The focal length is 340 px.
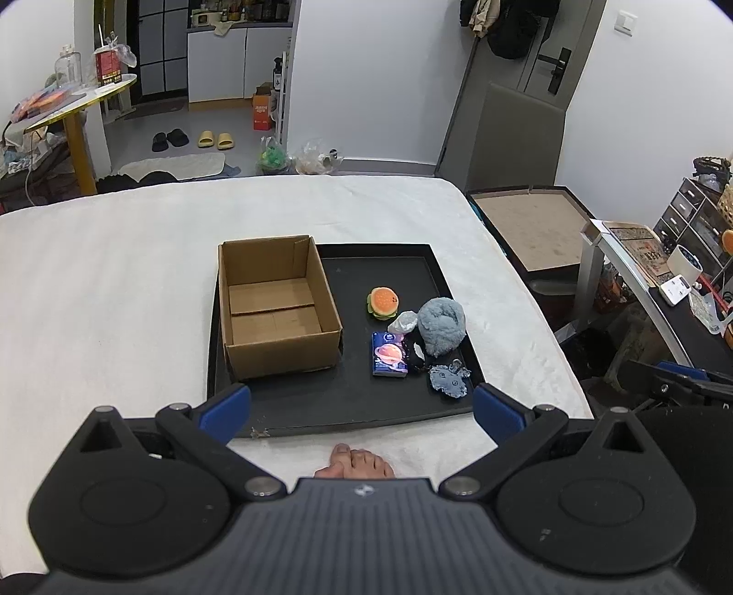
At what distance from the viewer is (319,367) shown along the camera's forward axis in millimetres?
470

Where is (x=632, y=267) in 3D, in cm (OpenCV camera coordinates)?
(45.4, -6.3, 44.3)

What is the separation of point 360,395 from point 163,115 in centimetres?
285.5

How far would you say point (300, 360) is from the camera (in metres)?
0.435

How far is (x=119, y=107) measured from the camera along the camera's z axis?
213.3cm

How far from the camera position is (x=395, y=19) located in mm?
1174

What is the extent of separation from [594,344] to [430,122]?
56.92 inches

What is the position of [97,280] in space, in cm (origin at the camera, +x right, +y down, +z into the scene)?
(-52.7, -5.0, 52.5)

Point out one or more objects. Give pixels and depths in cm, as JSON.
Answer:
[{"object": "black tray", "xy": [349, 402], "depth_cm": 46.1}, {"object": "blue tissue pack", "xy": [390, 353], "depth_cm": 49.9}, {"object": "burger plush", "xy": [383, 302], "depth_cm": 56.2}, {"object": "grey-blue plush", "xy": [441, 325], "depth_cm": 50.4}, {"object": "desk", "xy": [637, 277], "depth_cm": 42.9}, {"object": "shallow brown-lined box", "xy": [532, 229], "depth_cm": 84.4}]

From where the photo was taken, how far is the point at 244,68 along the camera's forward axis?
2.065m

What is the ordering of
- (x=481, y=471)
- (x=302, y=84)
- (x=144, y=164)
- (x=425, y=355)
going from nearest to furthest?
(x=481, y=471) < (x=425, y=355) < (x=302, y=84) < (x=144, y=164)

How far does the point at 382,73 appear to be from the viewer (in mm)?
1403

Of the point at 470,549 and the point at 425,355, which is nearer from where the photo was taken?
the point at 470,549

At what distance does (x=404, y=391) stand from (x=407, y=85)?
1.603 meters

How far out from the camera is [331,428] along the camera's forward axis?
16.55 inches

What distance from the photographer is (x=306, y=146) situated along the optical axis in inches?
60.83

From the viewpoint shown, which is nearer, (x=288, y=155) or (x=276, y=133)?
(x=288, y=155)

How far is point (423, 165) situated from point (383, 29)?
84.3cm
